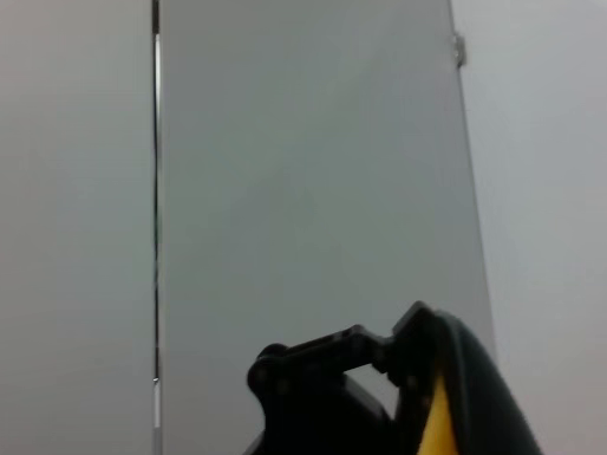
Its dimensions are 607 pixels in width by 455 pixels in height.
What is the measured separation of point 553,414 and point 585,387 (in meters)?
0.053

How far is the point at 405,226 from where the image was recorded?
84.7 cm

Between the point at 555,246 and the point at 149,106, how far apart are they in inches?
18.33

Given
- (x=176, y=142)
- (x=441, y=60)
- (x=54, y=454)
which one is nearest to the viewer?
(x=54, y=454)

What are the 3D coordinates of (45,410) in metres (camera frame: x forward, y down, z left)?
(0.652, 0.168, 0.236)

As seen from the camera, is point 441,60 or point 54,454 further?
point 441,60

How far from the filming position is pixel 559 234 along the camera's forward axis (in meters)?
0.777

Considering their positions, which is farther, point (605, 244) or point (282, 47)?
point (282, 47)

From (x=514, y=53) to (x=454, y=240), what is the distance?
0.234m

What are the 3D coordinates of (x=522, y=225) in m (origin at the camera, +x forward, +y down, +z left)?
(0.825, -0.002, -0.250)

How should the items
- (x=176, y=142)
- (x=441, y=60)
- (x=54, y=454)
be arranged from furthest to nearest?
(x=441, y=60), (x=176, y=142), (x=54, y=454)

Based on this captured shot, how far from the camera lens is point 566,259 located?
2.512ft

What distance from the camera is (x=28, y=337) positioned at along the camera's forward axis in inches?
26.25

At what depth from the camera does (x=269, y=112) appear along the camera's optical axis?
0.832m

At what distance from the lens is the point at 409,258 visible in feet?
2.737

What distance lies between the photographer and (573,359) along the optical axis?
0.744 m

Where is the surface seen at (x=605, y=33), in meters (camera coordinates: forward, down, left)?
(0.755, -0.199, -0.311)

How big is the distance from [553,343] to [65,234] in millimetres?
520

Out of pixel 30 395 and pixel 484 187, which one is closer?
pixel 30 395

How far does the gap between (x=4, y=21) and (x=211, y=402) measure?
1.477ft

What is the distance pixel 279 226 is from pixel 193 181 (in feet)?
0.348

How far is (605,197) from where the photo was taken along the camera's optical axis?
73.1 centimetres

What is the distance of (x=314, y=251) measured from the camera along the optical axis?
31.29 inches
